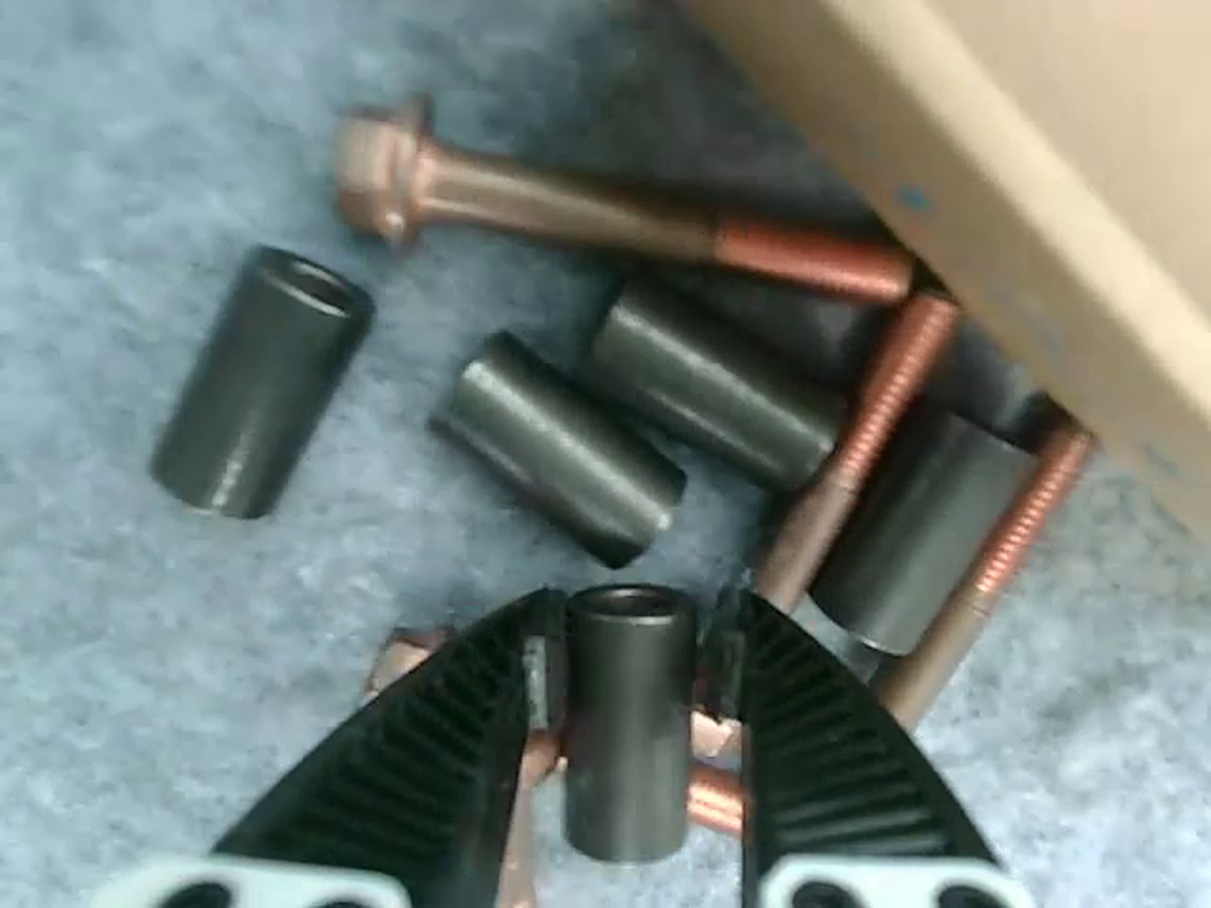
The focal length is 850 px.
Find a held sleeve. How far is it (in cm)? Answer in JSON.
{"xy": [629, 748], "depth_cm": 11.2}
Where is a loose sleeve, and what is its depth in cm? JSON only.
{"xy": [256, 379], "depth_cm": 11.0}
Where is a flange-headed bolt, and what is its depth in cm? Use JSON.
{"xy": [570, 199], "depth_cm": 10.7}
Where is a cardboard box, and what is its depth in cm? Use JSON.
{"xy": [984, 171], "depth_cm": 6.7}
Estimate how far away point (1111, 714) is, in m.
0.144
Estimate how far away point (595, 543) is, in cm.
11.8
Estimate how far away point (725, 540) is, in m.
0.133
